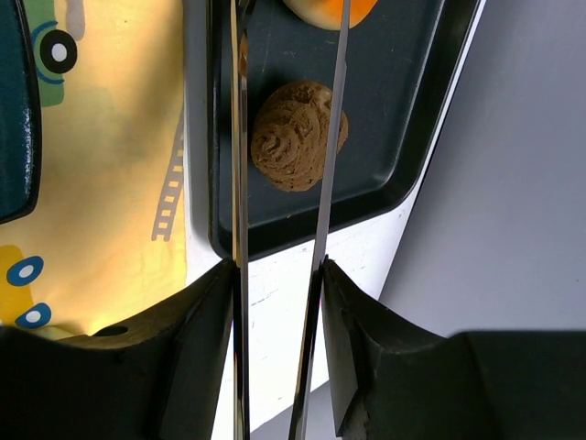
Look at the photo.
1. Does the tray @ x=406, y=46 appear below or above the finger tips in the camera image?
In the camera image, the tray @ x=406, y=46 is above the finger tips.
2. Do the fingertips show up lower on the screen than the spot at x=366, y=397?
No.
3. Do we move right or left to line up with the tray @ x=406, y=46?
Right, as far as I can tell.
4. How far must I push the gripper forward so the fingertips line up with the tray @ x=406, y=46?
8.9 inches more.
